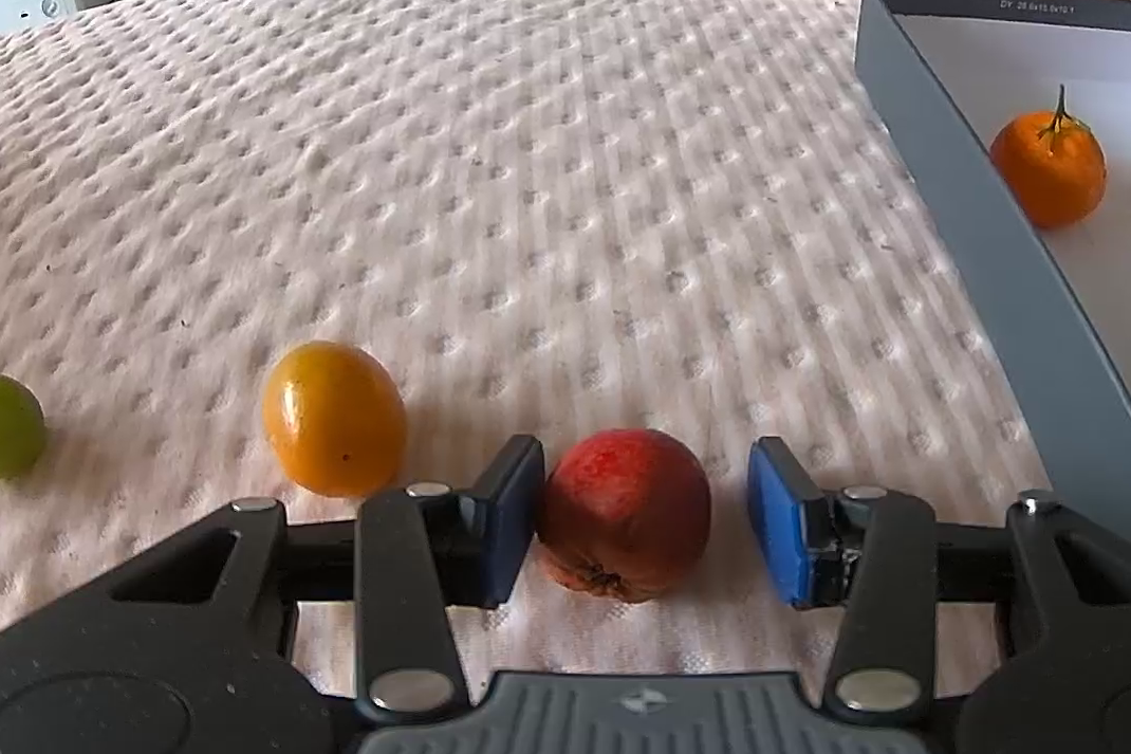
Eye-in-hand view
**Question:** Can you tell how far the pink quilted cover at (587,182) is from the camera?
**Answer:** 25.7 centimeters

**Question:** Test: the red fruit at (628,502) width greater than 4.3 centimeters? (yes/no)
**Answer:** no

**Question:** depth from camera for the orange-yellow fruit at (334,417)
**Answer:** 15.6 centimeters

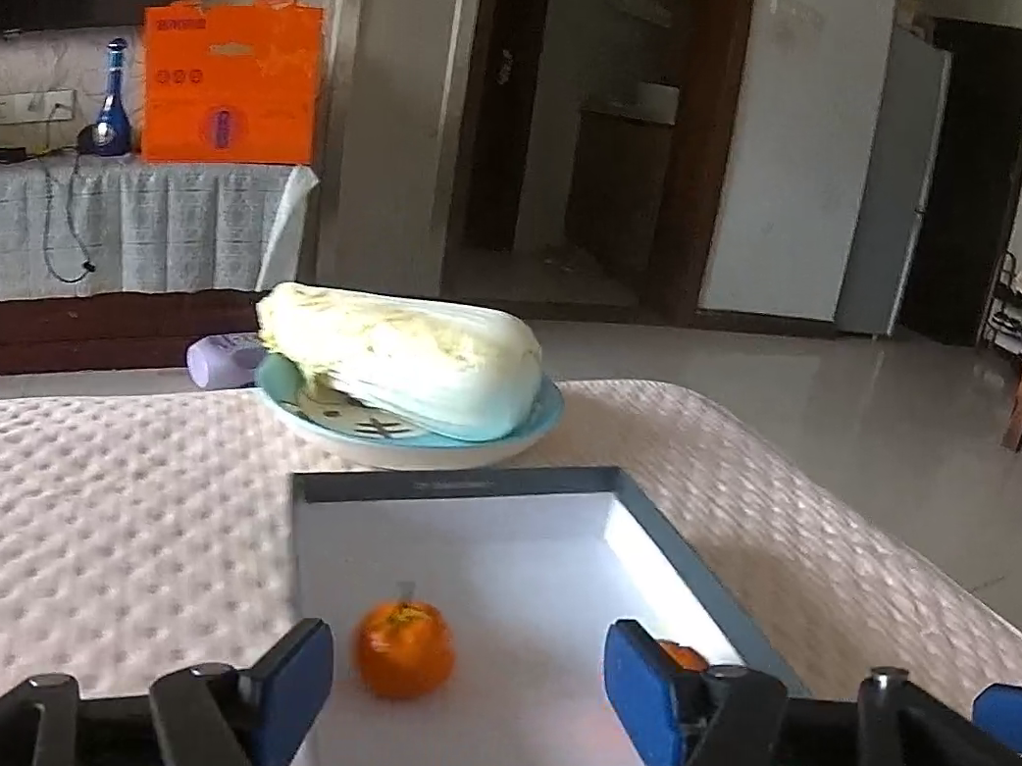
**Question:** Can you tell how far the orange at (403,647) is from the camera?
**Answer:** 26.3 centimeters

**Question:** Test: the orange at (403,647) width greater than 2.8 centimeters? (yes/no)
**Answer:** yes

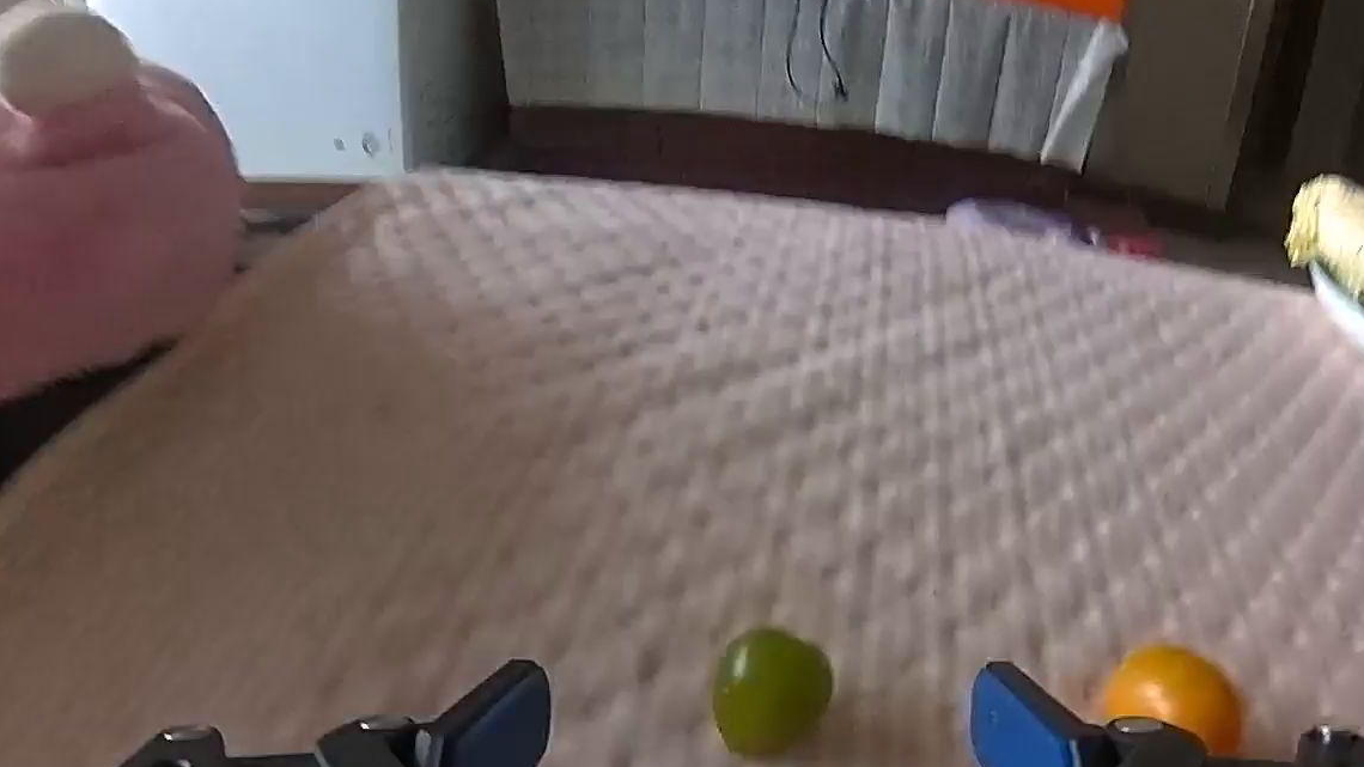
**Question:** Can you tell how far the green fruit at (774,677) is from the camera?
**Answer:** 17.7 centimeters

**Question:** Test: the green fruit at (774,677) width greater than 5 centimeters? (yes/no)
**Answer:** no

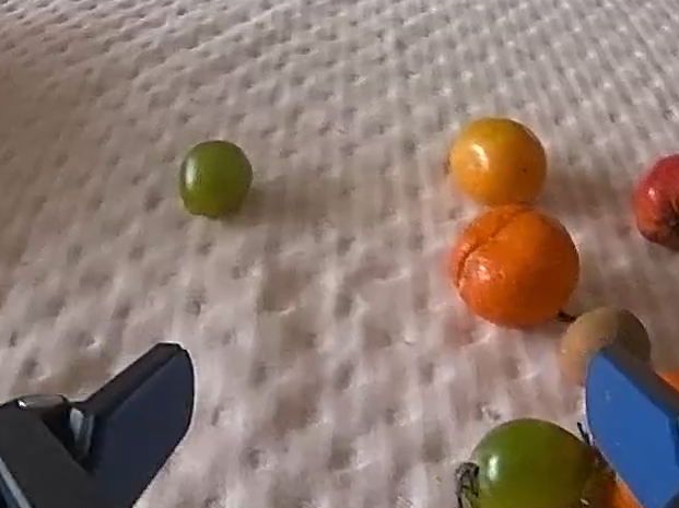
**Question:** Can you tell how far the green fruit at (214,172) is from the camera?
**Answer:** 29.8 centimeters

